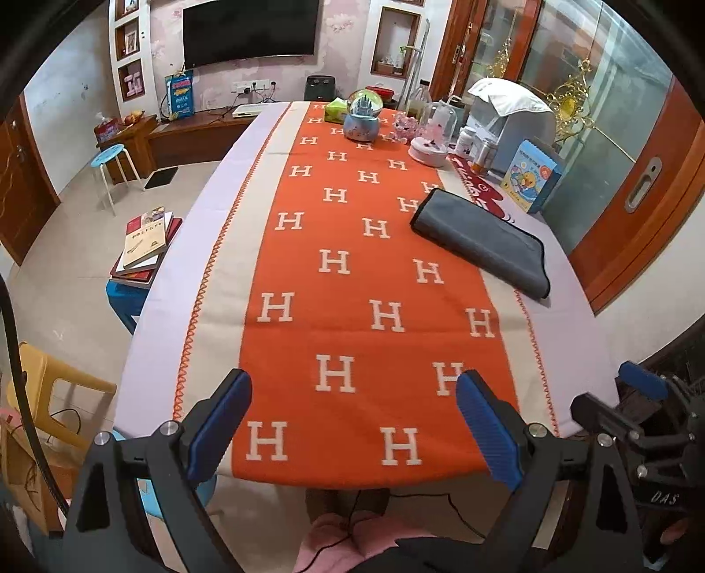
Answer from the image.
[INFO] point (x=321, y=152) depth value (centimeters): 61.6
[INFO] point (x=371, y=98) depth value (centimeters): 59.5
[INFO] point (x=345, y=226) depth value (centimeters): 46.5
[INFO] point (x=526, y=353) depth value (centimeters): 36.6
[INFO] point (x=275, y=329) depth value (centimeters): 34.2
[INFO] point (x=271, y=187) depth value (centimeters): 51.1
